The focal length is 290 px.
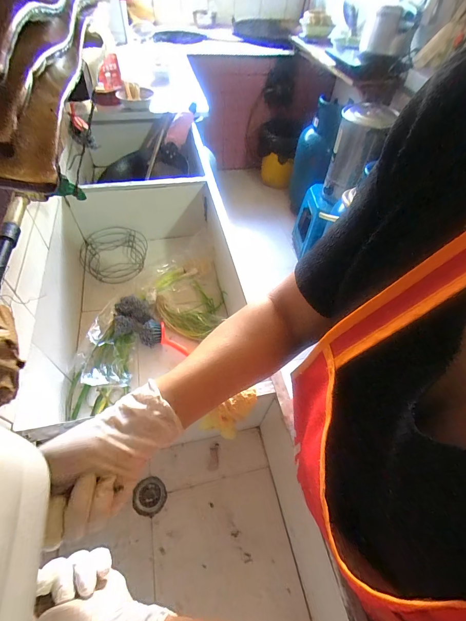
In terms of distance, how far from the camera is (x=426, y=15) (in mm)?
1281

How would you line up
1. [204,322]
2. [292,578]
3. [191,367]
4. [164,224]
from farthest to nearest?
[164,224]
[204,322]
[292,578]
[191,367]

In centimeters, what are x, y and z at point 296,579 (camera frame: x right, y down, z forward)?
(10.5, 44.7, 48.4)

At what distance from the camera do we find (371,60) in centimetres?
144.6

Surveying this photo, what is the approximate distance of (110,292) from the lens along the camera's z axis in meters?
0.902

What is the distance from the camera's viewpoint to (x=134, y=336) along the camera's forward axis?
761 mm

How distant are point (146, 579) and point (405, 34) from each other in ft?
7.017

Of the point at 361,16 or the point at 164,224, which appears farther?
the point at 361,16

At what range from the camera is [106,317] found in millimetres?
795

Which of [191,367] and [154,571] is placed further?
[154,571]

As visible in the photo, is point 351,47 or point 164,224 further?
point 351,47

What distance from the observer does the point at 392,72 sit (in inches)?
54.98

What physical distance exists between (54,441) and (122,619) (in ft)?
0.503

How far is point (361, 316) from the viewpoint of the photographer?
0.665 feet

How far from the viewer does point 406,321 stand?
17.7cm

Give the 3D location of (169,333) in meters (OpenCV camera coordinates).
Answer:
(-0.173, 0.062, 0.796)

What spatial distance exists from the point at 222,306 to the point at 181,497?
478 millimetres

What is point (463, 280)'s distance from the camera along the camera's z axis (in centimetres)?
15.5

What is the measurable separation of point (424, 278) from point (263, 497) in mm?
557

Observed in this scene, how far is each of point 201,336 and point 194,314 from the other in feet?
0.213

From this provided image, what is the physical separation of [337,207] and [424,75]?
0.790m

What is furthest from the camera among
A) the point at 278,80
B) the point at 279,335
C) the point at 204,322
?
the point at 278,80

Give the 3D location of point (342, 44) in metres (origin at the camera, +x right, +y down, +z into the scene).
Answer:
(0.732, -1.784, 1.957)
